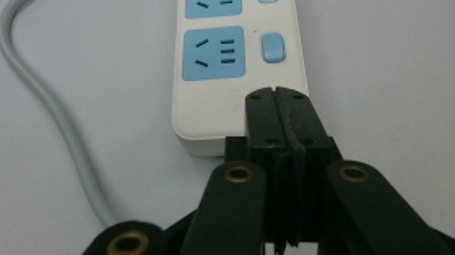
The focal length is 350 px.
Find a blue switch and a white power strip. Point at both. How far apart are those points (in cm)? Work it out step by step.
Blue switch: at (272, 39), depth ≈ 19.5 cm
White power strip: at (239, 51), depth ≈ 19.4 cm
Offset in the image plane ≈ 1.9 cm
Depth offset = 19.5 - 19.4 = 0.1 cm
Straight-line distance = √(offset in the image plane² + depth offset²) = √(1.9² + 0.1²) = 1.9 cm
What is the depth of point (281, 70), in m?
0.19
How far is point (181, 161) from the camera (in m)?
0.20
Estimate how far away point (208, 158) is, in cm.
19.7
